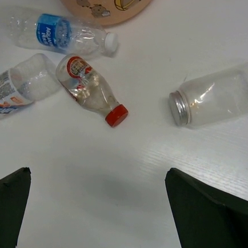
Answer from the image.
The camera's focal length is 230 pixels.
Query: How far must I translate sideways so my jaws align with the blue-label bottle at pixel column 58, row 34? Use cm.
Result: Looks like 7.3cm left.
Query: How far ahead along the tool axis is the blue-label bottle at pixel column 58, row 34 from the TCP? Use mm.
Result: 333mm in the pointing direction.
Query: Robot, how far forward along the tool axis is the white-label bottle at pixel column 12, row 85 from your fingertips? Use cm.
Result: 25.5cm more.
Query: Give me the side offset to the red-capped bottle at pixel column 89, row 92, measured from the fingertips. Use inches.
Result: About 0.7in left, I think.
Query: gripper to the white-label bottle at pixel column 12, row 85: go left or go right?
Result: Left.
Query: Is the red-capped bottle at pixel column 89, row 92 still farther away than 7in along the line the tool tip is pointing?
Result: Yes.
